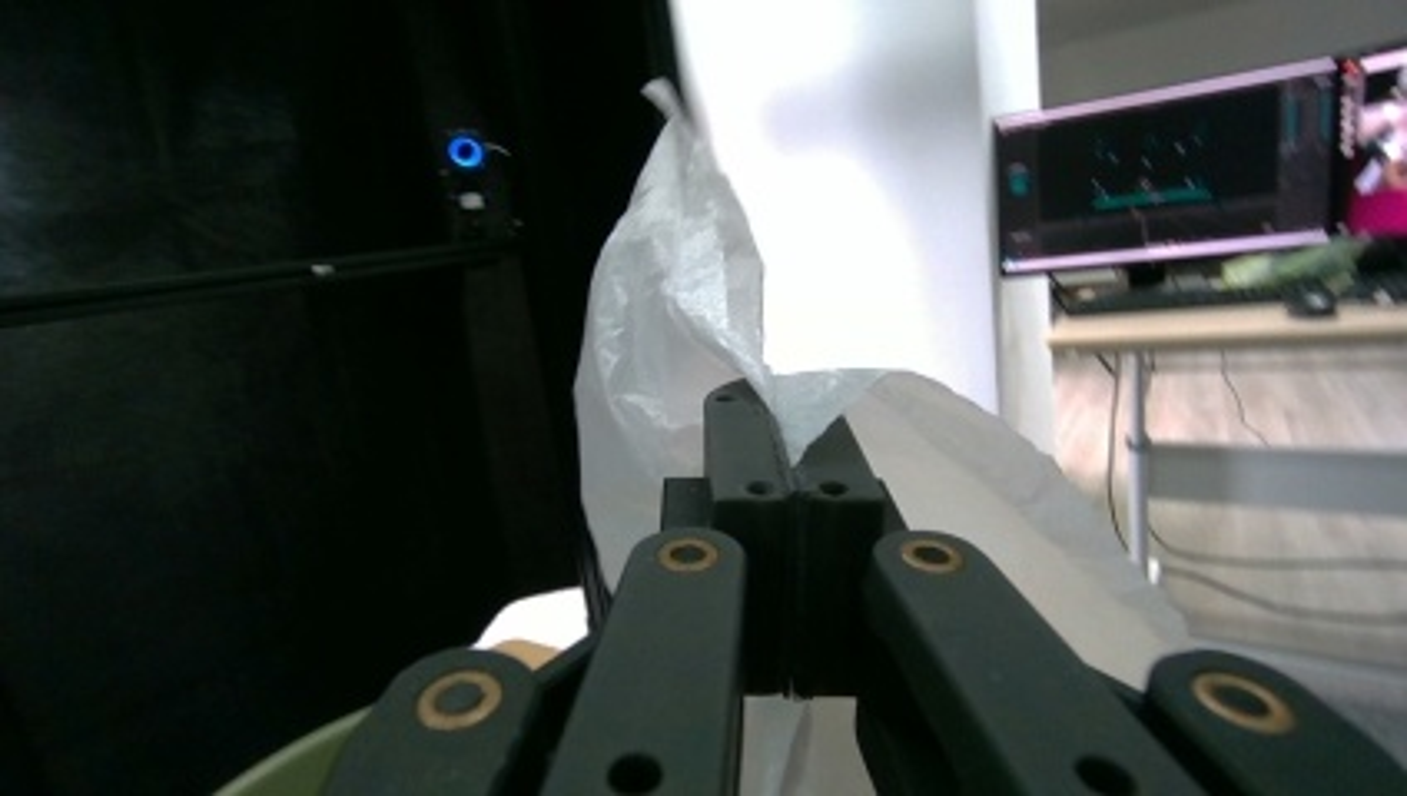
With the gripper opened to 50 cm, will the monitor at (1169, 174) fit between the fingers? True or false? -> True.
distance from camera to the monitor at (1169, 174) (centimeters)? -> 147.3 cm.
